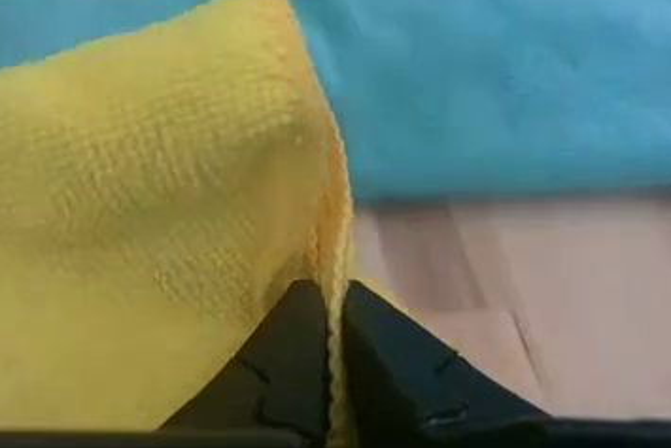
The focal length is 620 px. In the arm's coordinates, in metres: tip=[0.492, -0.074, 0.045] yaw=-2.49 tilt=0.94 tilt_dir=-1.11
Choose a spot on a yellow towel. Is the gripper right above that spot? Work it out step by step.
Yellow towel: at (12, 271)
Going straight down, the gripper lands at: (248, 383)
Offset right in the image ≈ -0.054 m
Offset up in the image ≈ 0.005 m
Image right, in the arm's axes = (cos(yaw), sin(yaw)) = (cos(-2.49), sin(-2.49)) = (-0.795, -0.606)
Image up, in the arm's axes = (-sin(yaw), cos(yaw)) = (0.606, -0.795)
Move = offset right · image right + offset up · image up = -0.054 · (-0.795, -0.606) + 0.005 · (0.606, -0.795) = (0.046, 0.029) m
Goal = tip + move = (0.492, -0.074) + (0.046, 0.029) = (0.538, -0.045) m
Length of the move = √(0.046² + 0.029²) = 0.054 m
Lined up (within 0.02 m)? 0.054 ≥ 0.02, so no
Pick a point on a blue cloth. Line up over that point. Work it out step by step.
Blue cloth: at (532, 74)
Going straight down, the gripper lands at: (248, 383)
Offset right in the image ≈ 0.092 m
Offset up in the image ≈ 0.104 m
Image right, in the arm's axes = (cos(yaw), sin(yaw)) = (cos(-2.49), sin(-2.49)) = (-0.795, -0.606)
Image up, in the arm's axes = (-sin(yaw), cos(yaw)) = (0.606, -0.795)
Move = offset right · image right + offset up · image up = 0.092 · (-0.795, -0.606) + 0.104 · (0.606, -0.795) = (-0.010, -0.138) m
Goal = tip + move = (0.492, -0.074) + (-0.010, -0.138) = (0.482, -0.212) m
Length of the move = √((-0.010)² + (-0.138)²) = 0.138 m
Lined up before the move (within 0.02 m)? 0.138 ≥ 0.02, so no
